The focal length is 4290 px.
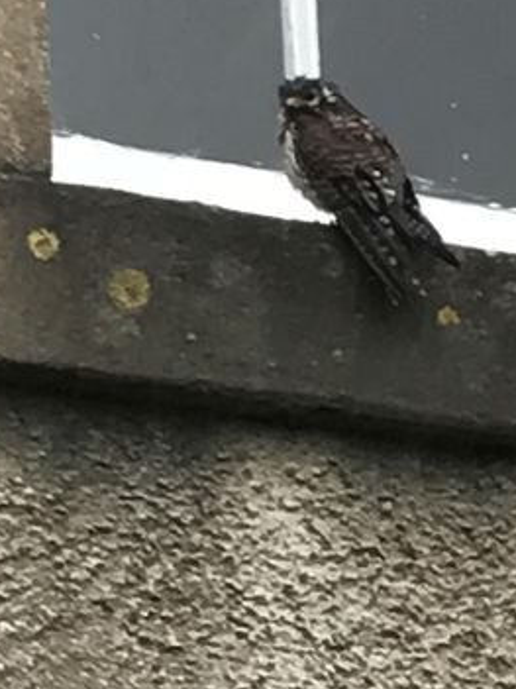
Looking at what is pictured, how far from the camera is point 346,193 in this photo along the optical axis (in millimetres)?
5102

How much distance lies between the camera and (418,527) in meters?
5.08

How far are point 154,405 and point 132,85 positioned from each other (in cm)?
57

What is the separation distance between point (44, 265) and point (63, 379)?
134mm

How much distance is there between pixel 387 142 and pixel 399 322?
0.76ft

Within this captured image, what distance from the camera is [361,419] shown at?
16.6 feet

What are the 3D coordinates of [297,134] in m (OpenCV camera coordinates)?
(0.05, -0.25, 5.16)

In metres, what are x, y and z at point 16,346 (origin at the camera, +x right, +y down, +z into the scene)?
(-0.27, 0.00, 4.88)

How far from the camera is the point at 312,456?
5058 mm

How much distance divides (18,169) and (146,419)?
330 mm

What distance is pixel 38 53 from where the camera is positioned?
5103 mm

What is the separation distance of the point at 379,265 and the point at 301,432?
0.72 ft

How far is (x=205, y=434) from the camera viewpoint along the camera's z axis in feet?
16.4

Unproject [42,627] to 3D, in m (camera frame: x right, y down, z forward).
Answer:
(-0.24, 0.32, 4.83)

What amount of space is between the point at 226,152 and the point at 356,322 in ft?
1.39

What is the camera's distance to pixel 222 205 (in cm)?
530

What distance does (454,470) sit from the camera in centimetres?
514

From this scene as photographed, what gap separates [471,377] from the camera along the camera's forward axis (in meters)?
5.14
